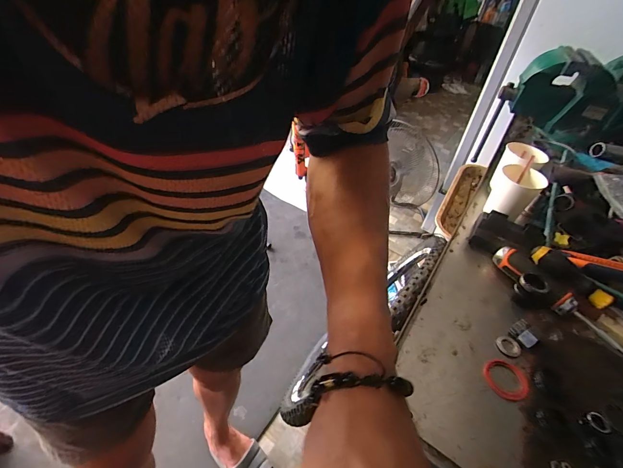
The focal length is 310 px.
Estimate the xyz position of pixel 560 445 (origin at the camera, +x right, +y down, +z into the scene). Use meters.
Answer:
(0.244, 0.207, 0.308)

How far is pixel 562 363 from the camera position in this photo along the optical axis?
369 millimetres

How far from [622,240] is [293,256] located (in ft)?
4.215

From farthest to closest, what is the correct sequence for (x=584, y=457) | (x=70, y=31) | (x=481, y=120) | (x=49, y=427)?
(x=481, y=120)
(x=49, y=427)
(x=584, y=457)
(x=70, y=31)

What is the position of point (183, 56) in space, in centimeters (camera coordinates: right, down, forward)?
(-6.9, -9.5, 16.9)

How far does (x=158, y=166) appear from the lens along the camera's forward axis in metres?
0.223

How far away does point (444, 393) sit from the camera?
0.347 m

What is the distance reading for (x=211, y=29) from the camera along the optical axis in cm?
16.8

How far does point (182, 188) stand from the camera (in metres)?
0.249

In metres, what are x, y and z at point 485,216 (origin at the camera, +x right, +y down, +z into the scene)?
(0.291, -0.029, 0.524)

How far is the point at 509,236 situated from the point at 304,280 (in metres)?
1.104

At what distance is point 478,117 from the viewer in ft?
4.327

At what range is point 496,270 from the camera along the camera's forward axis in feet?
1.575

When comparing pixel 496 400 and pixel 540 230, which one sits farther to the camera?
pixel 540 230

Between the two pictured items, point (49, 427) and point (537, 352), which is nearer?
point (537, 352)

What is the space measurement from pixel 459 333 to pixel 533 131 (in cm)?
70.3

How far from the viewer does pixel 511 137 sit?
2.644 feet

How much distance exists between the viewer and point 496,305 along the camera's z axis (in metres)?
0.432

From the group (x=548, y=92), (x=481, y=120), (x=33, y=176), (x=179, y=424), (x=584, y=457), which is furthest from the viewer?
(x=481, y=120)

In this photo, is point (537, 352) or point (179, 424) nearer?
point (537, 352)

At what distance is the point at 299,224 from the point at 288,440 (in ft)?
3.575

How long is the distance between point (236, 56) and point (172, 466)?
47.88 inches

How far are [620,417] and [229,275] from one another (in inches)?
18.03
